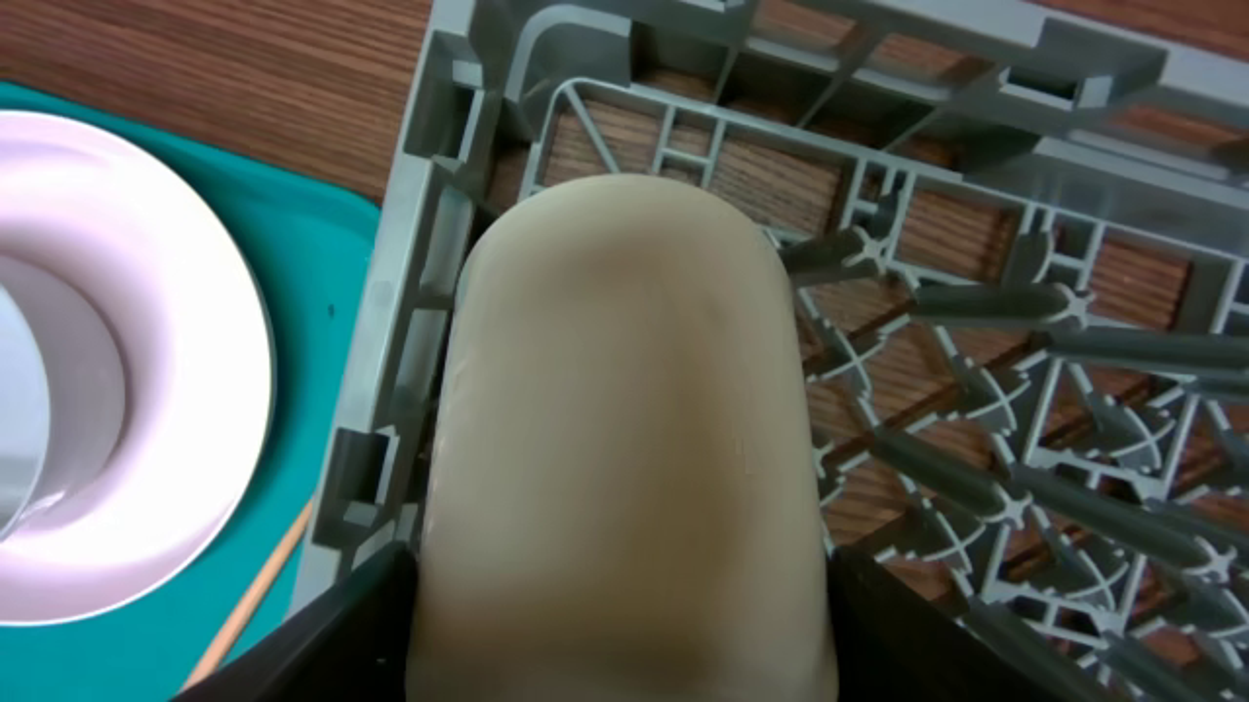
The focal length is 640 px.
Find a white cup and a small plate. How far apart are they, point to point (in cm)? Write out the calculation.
White cup: at (63, 377), depth ≈ 20.1 cm
Small plate: at (106, 221), depth ≈ 22.9 cm
Gap in the image plane ≈ 5.6 cm
Depth gap = 22.9 - 20.1 = 2.8 cm
Distance = sqrt(gap in the image plane^2 + depth gap^2) = sqrt(5.6^2 + 2.8^2) = 6.3 cm
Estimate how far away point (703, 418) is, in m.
0.069
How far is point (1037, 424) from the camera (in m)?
0.231
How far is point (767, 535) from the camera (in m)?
0.067
